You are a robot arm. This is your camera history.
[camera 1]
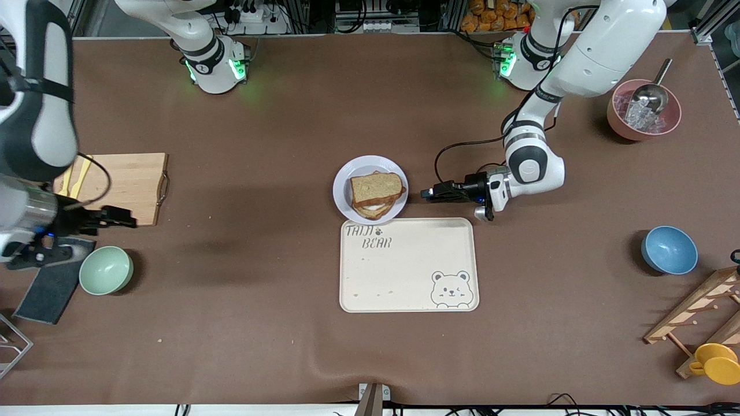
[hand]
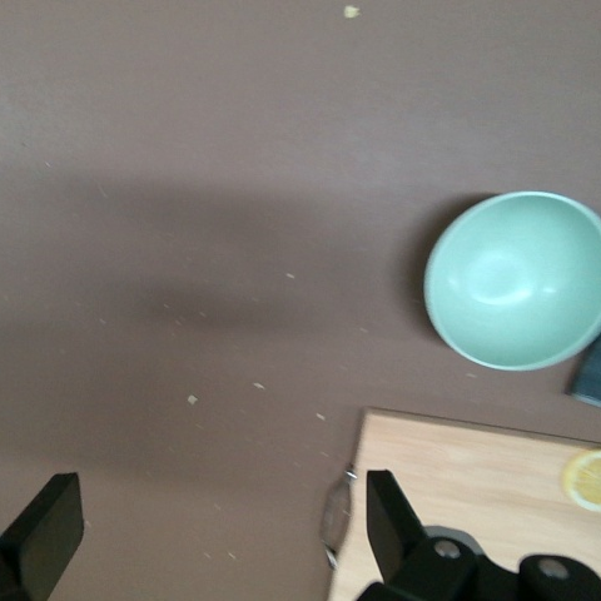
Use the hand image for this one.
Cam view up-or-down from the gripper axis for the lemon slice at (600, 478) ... down
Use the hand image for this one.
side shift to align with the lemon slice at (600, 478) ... 31.3 cm to the right
